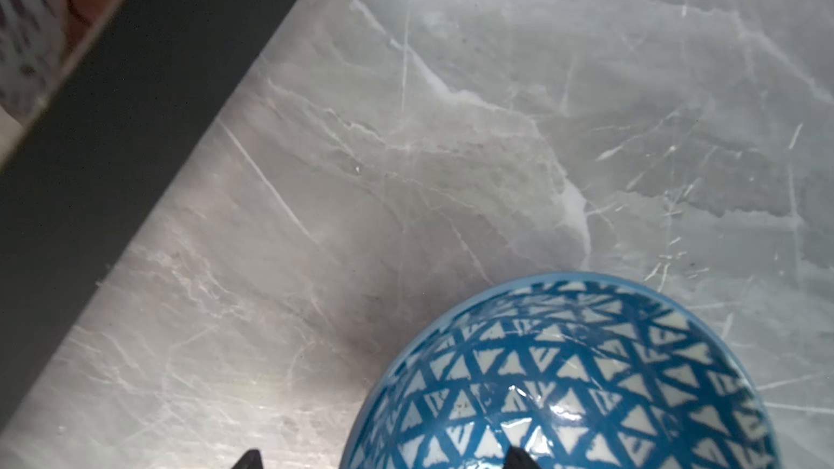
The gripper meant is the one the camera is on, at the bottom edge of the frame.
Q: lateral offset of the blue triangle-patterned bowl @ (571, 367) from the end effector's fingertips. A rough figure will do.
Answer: right: 7 cm
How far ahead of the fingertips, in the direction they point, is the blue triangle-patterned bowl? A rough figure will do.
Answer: roughly 4 cm
